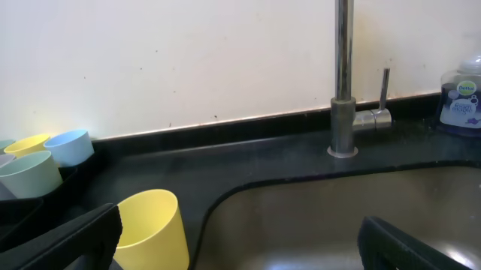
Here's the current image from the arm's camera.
Q1. what's the camera-frame offset from the faucet at (349, 121) to the sink basin at (282, 227) (left/right, up/down, forward/back)?
A1. 9.5 cm to the left, 17.1 cm down, 3.1 cm forward

Q2. Which direction, right or left, gets the sink basin at (282, 227) over to the yellow cup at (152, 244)?
A2. left

Q3. The faucet is the goal: which vertical direction on screen gets the yellow cup there?
A3. up

Q4. Can you tell whether the sink basin at (282, 227) is farther from the camera or closer to it than the yellow cup?
A4. farther

